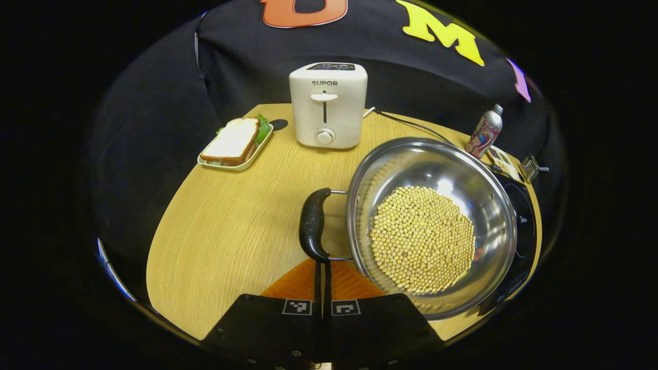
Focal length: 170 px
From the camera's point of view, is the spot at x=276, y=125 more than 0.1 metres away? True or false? True.
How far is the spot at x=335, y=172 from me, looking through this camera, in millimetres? 258
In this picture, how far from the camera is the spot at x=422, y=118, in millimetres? 472
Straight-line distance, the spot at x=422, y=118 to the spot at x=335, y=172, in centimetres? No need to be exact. 47
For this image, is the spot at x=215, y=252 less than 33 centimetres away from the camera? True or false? True.
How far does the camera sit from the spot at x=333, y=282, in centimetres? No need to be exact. 9
